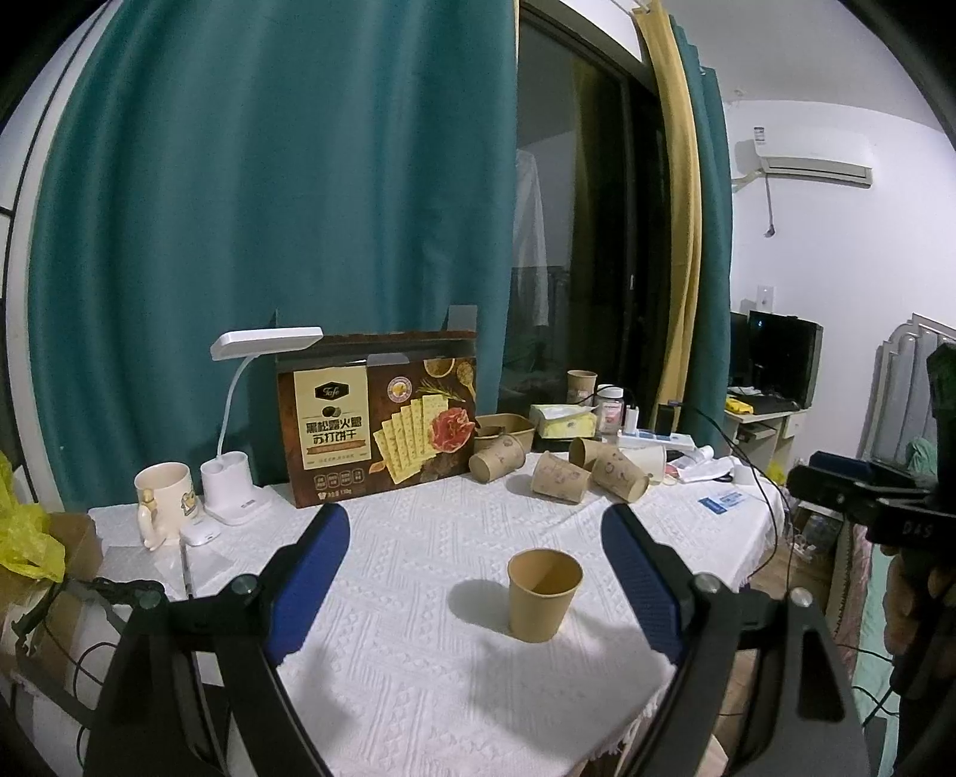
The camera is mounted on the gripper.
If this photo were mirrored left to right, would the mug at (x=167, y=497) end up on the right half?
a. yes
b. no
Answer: a
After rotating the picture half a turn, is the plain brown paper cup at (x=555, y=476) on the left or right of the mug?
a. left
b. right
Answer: a
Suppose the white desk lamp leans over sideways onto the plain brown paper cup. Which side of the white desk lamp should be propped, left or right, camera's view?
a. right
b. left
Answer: a
